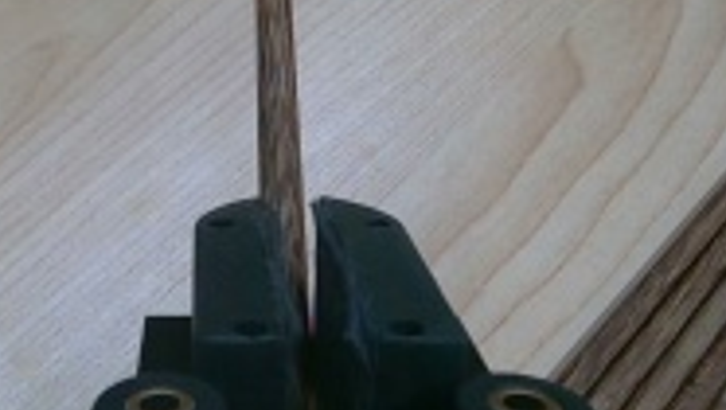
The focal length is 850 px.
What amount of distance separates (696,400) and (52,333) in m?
0.136

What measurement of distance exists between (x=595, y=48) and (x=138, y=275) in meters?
0.135

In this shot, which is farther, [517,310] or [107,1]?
[107,1]

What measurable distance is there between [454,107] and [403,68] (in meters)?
0.017

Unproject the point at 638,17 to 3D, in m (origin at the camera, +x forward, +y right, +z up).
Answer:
(0.247, 0.072, 0.051)

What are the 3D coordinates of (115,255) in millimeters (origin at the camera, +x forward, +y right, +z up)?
(189, -57, -12)

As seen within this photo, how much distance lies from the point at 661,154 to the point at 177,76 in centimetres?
12.2

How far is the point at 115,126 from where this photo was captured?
0.206 m

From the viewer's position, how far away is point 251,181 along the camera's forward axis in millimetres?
205

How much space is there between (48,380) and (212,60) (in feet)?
0.307

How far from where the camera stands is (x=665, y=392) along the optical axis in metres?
0.188

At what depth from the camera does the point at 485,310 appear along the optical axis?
0.644 feet

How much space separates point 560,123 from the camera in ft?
0.738

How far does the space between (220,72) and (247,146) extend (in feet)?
0.078

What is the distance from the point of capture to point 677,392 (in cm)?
19.0

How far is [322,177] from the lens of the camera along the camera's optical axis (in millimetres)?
208

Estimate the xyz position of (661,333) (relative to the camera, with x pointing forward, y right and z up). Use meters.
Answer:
(0.195, 0.062, -0.028)

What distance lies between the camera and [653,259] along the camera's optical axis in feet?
0.686

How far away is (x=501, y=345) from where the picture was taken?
0.192 meters

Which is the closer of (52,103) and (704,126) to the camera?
(52,103)

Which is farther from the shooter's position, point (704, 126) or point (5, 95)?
point (704, 126)
